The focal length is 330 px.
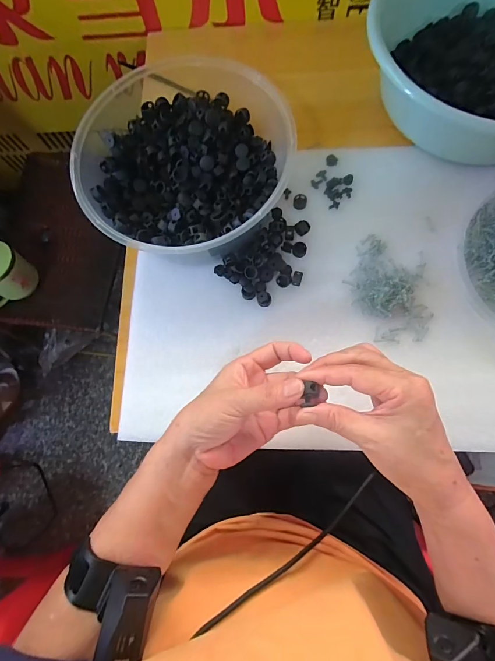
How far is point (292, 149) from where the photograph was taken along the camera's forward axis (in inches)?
13.87

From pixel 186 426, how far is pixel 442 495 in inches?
7.73

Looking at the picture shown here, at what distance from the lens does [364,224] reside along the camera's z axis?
42.3 cm

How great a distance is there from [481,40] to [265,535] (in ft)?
2.179

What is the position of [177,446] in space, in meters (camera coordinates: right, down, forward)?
(-0.058, 0.097, 0.275)

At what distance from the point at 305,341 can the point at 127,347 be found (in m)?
0.224

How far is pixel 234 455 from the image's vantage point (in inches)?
11.22

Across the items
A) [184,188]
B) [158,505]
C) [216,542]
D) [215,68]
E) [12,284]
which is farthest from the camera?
[12,284]

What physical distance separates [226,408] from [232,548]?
0.186 metres

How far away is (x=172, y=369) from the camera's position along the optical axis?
1.328ft

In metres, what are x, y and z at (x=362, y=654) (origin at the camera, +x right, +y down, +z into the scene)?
(0.075, 0.212, 0.215)

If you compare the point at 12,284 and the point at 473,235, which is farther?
the point at 12,284

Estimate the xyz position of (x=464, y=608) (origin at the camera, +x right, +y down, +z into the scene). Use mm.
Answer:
(167, 214, 253)

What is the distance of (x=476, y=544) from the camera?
0.239 metres

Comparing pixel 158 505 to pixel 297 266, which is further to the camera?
pixel 297 266

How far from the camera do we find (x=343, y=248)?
41.8 centimetres

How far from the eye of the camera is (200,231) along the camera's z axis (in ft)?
1.165

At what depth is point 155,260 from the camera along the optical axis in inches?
16.90

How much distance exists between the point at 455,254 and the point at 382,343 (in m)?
0.141

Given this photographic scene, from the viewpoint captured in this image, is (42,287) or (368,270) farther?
(42,287)

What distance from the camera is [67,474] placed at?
956 millimetres

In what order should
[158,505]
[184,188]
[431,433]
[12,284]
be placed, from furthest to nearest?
[12,284] → [184,188] → [158,505] → [431,433]

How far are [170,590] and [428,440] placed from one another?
0.267 meters
